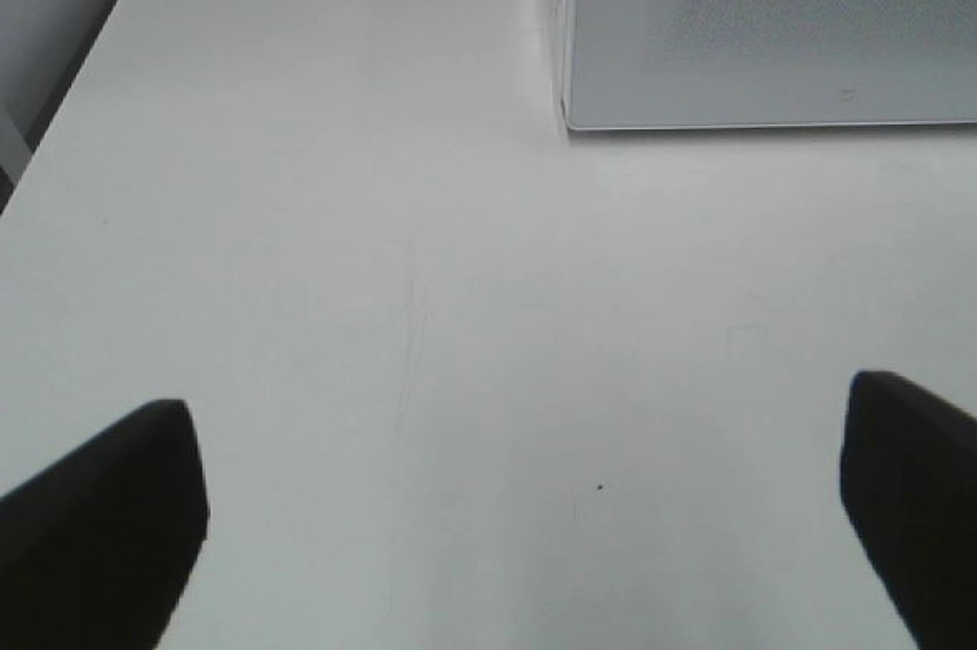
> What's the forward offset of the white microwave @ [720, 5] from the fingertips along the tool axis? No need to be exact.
377 millimetres along the approach axis.
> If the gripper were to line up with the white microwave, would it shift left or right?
Easy: right.
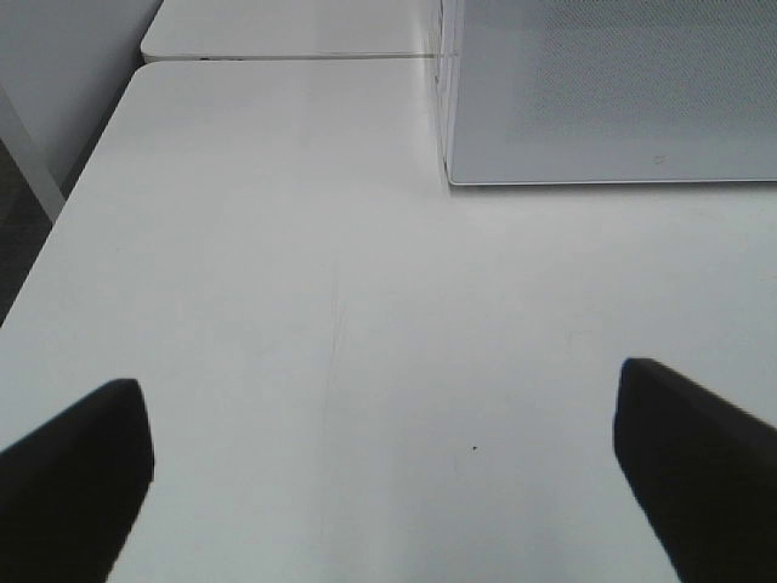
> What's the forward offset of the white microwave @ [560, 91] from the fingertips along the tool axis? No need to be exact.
371 millimetres along the approach axis.
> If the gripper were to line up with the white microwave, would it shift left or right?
Easy: right.
